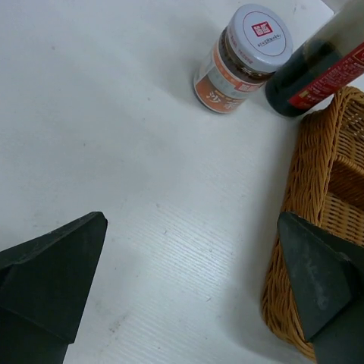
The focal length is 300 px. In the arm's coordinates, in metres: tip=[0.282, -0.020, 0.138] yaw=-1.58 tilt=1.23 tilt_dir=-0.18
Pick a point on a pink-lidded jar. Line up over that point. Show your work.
Pink-lidded jar: at (243, 57)
Going straight down, the gripper lands at: (134, 244)
Error right in the picture ~ 0.063 m
Error up in the picture ~ 0.150 m
Picture right, in the arm's axes = (cos(yaw), sin(yaw)) = (cos(-1.58), sin(-1.58)) = (-0.009, -1.000)
Picture up, in the arm's axes = (-sin(yaw), cos(yaw)) = (1.000, -0.009)
Move = error right * picture right + error up * picture up = 0.063 * (-0.009, -1.000) + 0.150 * (1.000, -0.009) = (0.149, -0.064) m
Target = tip + move = (0.282, -0.020) + (0.149, -0.064) = (0.431, -0.084) m
Length of the move = sqrt(0.149**2 + (-0.064)**2) = 0.162 m
Lined up before moving (within 0.02 m)? 0.162 >= 0.02, so no
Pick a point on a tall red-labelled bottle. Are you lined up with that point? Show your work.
Tall red-labelled bottle: at (342, 61)
Going straight down, the gripper lands at: (134, 244)
Error right in the picture ~ 0.160 m
Error up in the picture ~ 0.164 m
Picture right, in the arm's axes = (cos(yaw), sin(yaw)) = (cos(-1.58), sin(-1.58)) = (-0.009, -1.000)
Picture up, in the arm's axes = (-sin(yaw), cos(yaw)) = (1.000, -0.009)
Move = error right * picture right + error up * picture up = 0.160 * (-0.009, -1.000) + 0.164 * (1.000, -0.009) = (0.163, -0.161) m
Target = tip + move = (0.282, -0.020) + (0.163, -0.161) = (0.445, -0.181) m
Length of the move = sqrt(0.163**2 + (-0.161)**2) = 0.229 m
Lined up (within 0.02 m)? 0.229 >= 0.02, so no
